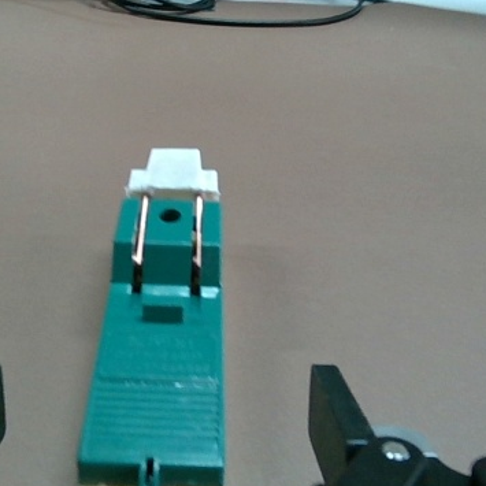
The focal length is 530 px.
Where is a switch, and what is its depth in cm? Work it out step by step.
Pixel: (160, 374)
Opposite edges: (101, 330), (222, 330)
Size in the image = 222 - 101 = 121 px
Physical size ≈ 4.2 cm
Depth = focal length · physical size / size in the image = 530 · 4.2 / 121 = 18.4 cm
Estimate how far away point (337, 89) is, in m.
0.415
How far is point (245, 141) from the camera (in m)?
0.348
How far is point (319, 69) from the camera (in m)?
0.445
